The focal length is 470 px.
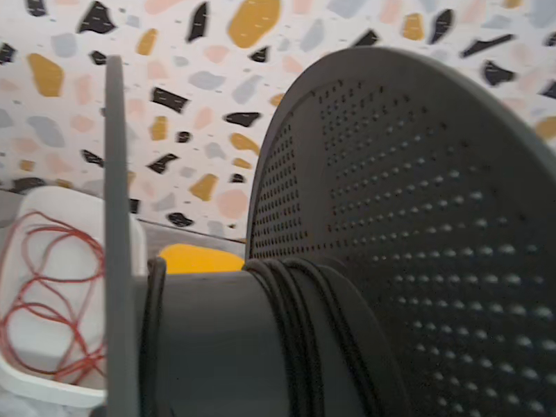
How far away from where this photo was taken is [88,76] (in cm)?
52.2

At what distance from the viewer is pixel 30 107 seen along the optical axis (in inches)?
20.64

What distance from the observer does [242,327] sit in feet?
0.384

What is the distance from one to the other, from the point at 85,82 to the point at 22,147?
131 millimetres

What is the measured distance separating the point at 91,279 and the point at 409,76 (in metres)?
0.551

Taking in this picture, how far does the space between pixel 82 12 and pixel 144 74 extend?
4.17 inches

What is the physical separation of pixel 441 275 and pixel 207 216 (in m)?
0.680

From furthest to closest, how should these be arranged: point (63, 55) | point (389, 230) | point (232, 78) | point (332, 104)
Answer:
point (232, 78) > point (63, 55) > point (332, 104) > point (389, 230)

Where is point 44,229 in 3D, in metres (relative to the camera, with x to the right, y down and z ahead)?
(-0.305, 0.029, 0.565)

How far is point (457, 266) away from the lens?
98mm

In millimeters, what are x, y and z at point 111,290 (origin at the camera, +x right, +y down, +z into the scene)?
(-26, 12, 71)

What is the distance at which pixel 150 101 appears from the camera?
1.897 feet

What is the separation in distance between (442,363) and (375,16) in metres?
0.552

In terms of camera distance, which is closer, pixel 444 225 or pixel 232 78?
pixel 444 225

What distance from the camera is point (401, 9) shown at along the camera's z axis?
601mm

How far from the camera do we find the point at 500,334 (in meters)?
0.091

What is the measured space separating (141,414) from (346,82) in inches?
3.50

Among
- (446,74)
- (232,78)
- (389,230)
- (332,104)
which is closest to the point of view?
(446,74)

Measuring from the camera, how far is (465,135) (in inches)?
3.64

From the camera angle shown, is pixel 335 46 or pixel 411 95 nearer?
pixel 411 95

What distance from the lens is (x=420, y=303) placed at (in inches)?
4.32

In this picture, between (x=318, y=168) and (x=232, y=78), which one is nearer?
(x=318, y=168)

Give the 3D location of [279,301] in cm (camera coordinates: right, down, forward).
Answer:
(-0.1, 2.2, 12.4)
